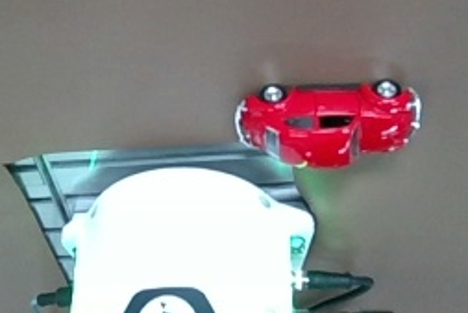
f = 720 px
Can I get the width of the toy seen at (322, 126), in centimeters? about 5.0 centimeters
